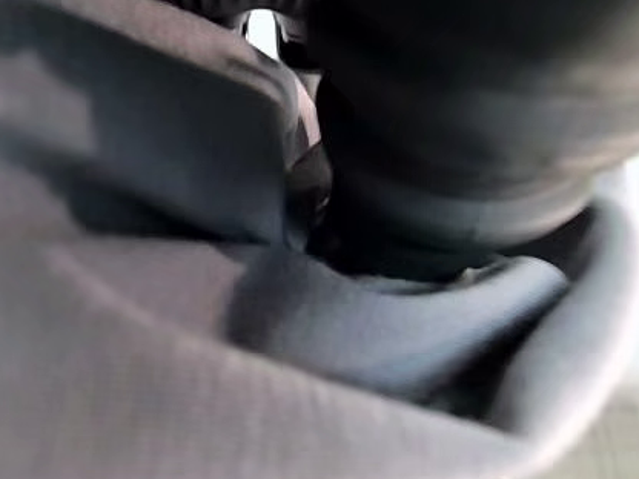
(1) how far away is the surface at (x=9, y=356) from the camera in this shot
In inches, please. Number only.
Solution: 2.7
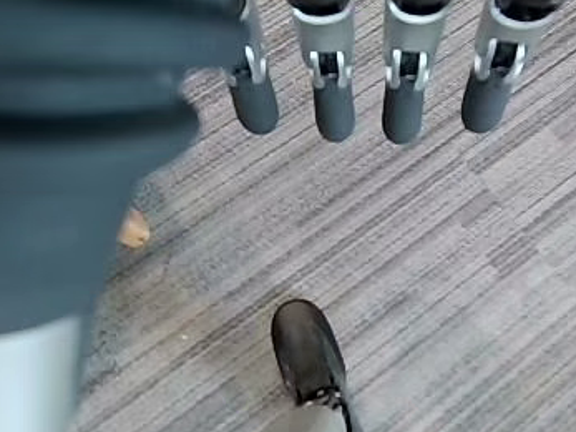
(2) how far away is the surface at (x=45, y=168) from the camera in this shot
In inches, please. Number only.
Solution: 2.6
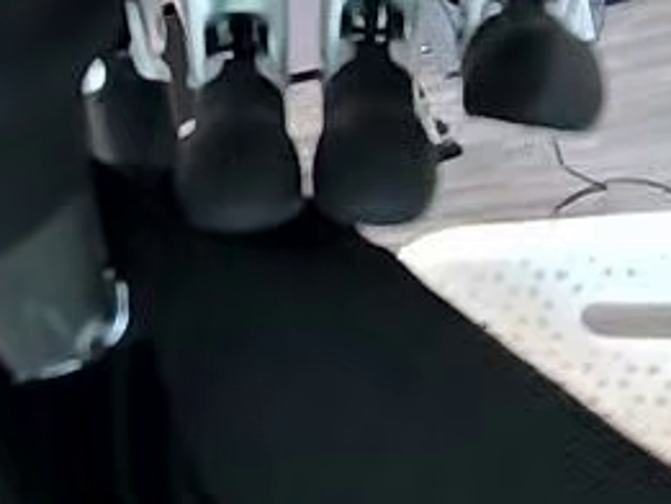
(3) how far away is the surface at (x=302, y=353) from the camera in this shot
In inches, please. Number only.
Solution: 3.3
